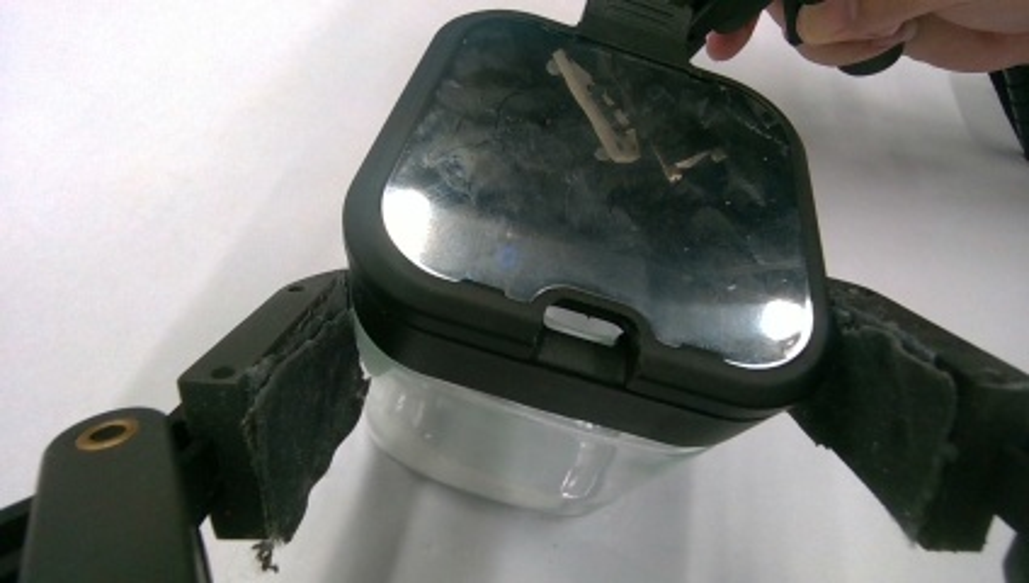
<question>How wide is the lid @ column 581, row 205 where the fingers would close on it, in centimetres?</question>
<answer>7.2cm.</answer>
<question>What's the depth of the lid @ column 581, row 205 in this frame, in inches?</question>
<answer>3.2in.</answer>
